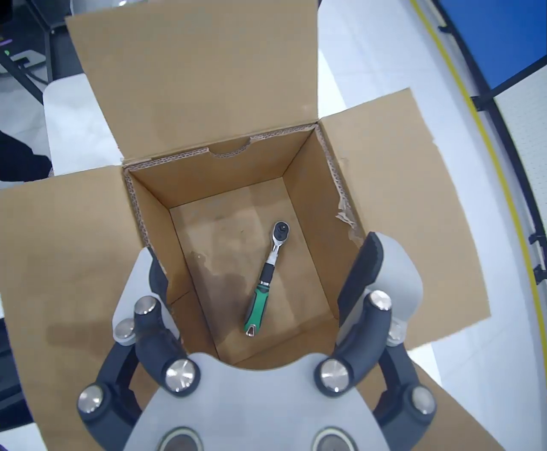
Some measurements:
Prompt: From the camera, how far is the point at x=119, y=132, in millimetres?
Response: 191 mm

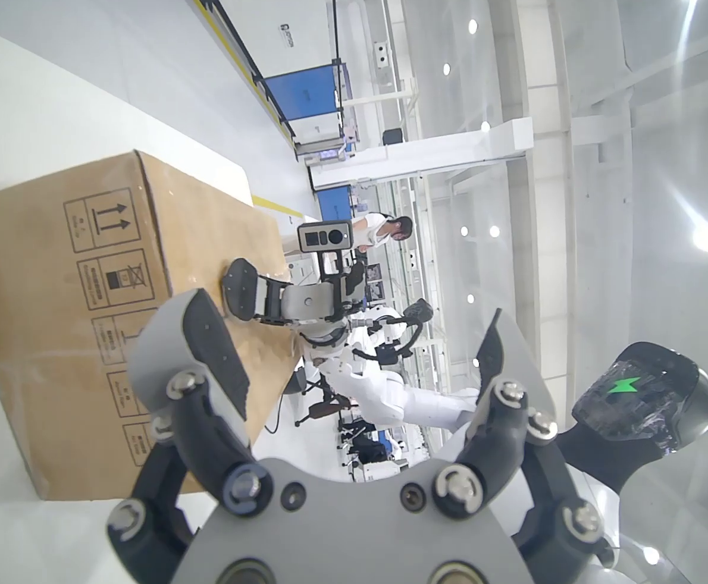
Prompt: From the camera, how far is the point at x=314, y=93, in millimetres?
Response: 3997 mm

